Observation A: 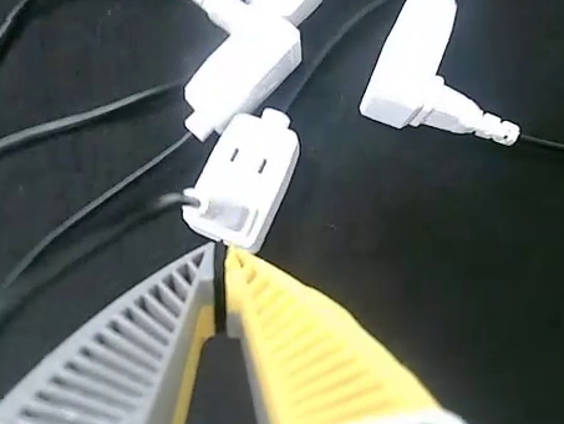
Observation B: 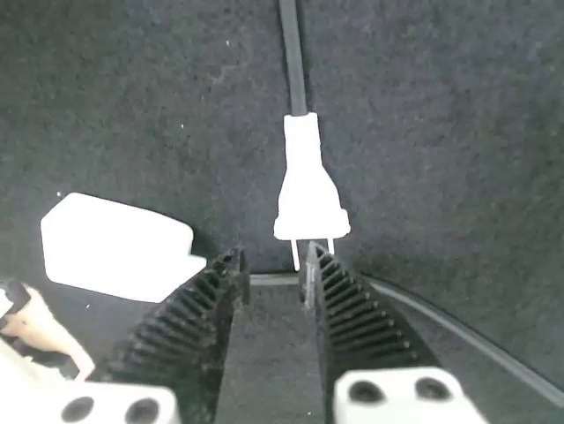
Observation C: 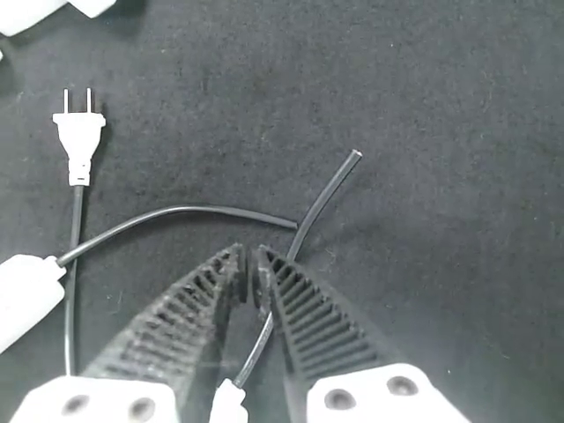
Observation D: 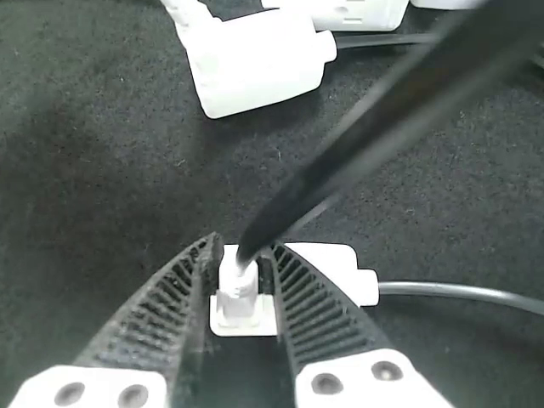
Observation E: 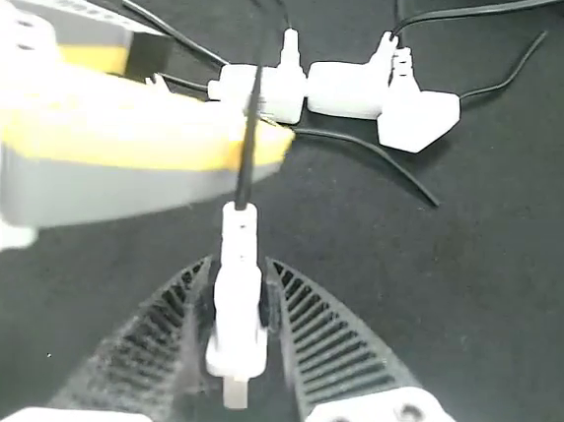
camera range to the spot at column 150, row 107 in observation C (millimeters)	225
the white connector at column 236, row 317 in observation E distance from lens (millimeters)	109
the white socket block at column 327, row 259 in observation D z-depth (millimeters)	133
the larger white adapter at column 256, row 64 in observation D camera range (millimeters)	139
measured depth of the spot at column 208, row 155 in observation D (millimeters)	154
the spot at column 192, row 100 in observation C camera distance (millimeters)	225
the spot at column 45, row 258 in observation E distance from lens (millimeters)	227
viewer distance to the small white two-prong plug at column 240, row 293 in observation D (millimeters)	115
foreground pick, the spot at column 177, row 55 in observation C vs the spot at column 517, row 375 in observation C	spot at column 517, row 375 in observation C
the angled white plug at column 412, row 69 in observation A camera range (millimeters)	210
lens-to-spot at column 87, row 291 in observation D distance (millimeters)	145
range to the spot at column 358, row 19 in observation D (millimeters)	150
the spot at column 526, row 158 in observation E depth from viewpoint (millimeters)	307
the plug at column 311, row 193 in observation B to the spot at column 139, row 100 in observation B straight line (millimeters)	63
